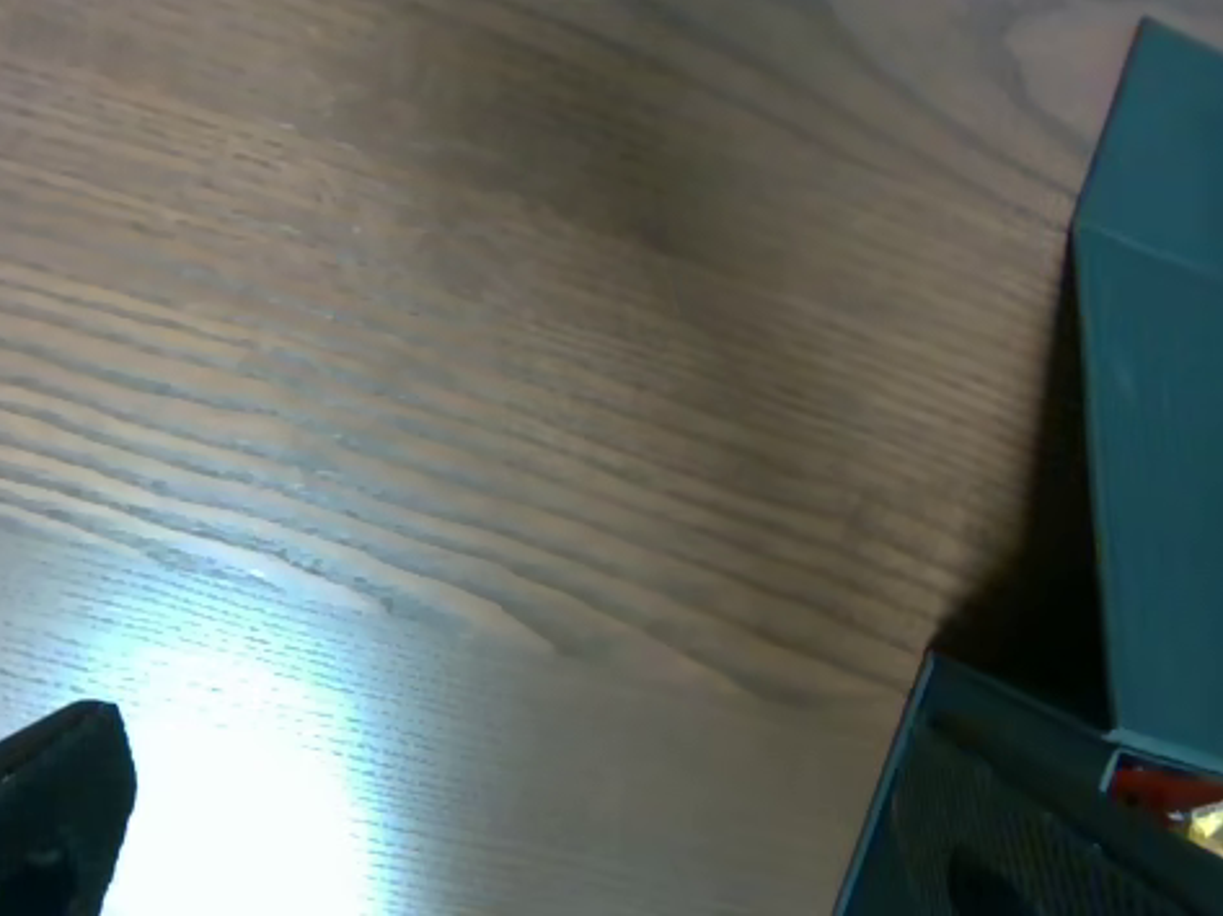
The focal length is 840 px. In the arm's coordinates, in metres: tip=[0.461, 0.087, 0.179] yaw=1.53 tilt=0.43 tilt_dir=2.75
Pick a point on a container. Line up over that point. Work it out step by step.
Container: pixel (1201, 373)
Going straight down, the gripper lands at: (418, 520)
Error right in the picture ≈ 0.276 m
Error up in the picture ≈ 0.053 m
Picture right, in the arm's axes = (cos(yaw), sin(yaw)) = (cos(1.53), sin(1.53)) = (0.041, 0.999)
Picture up, in the arm's axes = (-sin(yaw), cos(yaw)) = (-0.999, 0.041)
Move = error right × picture right + error up × picture up = 0.276 × (0.041, 0.999) + 0.053 × (-0.999, 0.041) = (-0.042, 0.278) m
Goal = tip + move = (0.461, 0.087) + (-0.042, 0.278) = (0.419, 0.365) m
Distance to move = √((-0.042)² + 0.278²) = 0.281 m
Already lined up (within 0.02 m)? 0.281 ≥ 0.02, so no
